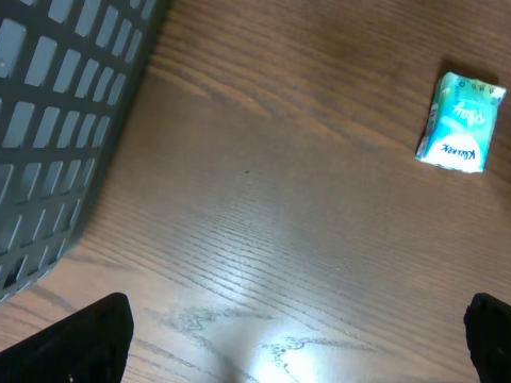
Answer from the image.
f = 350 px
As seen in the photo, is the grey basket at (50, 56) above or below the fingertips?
above

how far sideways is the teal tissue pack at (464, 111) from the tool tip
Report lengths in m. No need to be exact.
0.14 m to the right

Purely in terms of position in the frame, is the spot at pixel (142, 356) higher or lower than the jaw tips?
lower

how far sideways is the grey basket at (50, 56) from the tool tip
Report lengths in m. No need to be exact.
0.13 m to the left

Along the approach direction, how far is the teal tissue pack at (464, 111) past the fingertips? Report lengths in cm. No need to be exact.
21 cm

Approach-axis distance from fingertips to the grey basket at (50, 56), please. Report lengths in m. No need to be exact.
0.12 m

